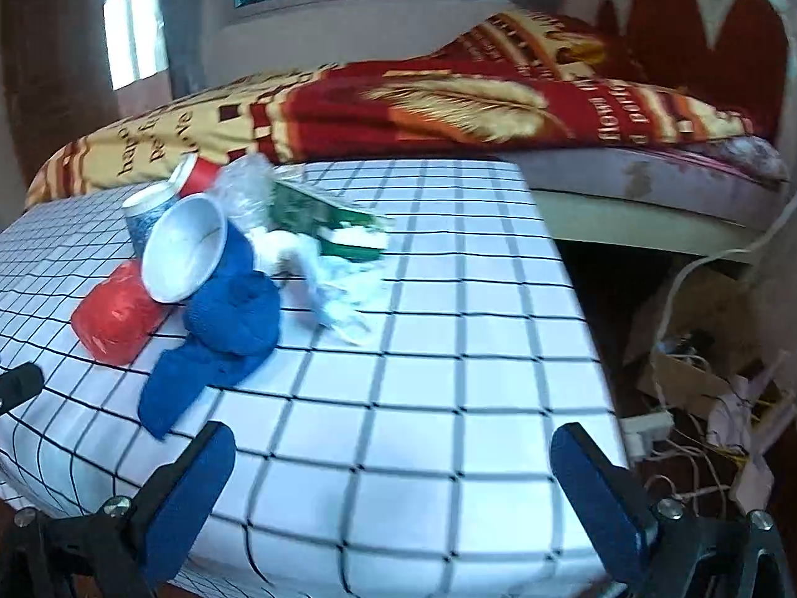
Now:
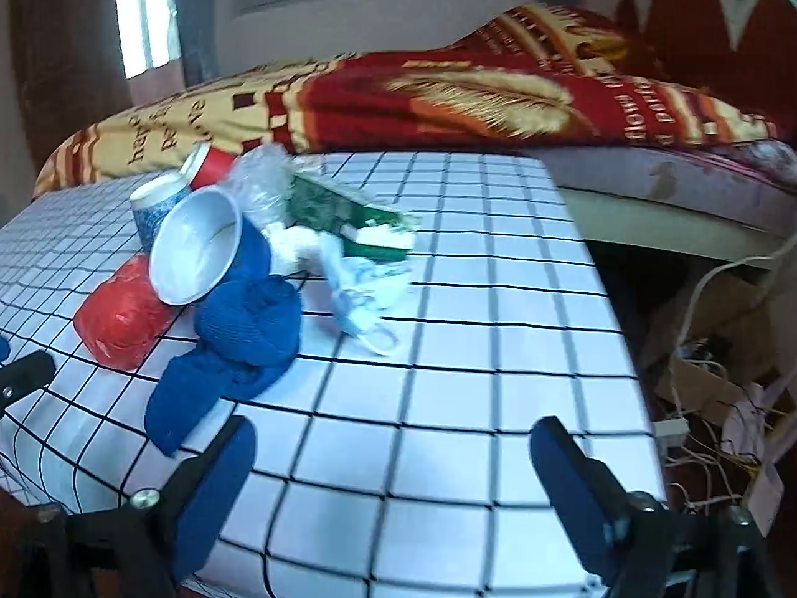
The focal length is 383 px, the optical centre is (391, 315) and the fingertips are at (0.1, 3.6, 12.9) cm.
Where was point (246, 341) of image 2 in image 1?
[230, 333]
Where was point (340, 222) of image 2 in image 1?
[317, 224]
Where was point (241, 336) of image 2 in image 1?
[226, 328]
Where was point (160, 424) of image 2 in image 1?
[152, 412]
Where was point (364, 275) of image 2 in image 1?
[339, 272]
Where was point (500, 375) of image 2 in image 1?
[466, 360]
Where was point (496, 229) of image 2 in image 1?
[467, 229]
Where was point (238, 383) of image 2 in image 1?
[224, 372]
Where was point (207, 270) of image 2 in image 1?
[195, 270]
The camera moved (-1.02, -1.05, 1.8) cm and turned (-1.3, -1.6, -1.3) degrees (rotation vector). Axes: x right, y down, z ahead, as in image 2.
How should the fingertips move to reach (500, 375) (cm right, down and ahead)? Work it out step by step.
In image 1: (466, 360)
Lens distortion: too large to triangulate
Depth by eye: about 19.9 cm
Right of the camera: about 5.9 cm
Down from the camera: about 3.2 cm
Offset = (right, down, depth) - fingertips = (5.9, 3.2, 19.9) - (0.1, 3.6, 12.9) = (5.8, -0.4, 7.0) cm
If I closed now, would that point be between the fingertips? no
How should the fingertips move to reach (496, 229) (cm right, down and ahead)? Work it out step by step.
In image 1: (467, 229)
Lens distortion: too large to triangulate
Depth by eye: about 32.0 cm
Right of the camera: about 9.1 cm
Down from the camera: about -7.5 cm
Offset = (right, down, depth) - fingertips = (9.1, -7.5, 32.0) - (0.1, 3.6, 12.9) = (9.0, -11.1, 19.1) cm
If I closed now, would that point be between the fingertips? no
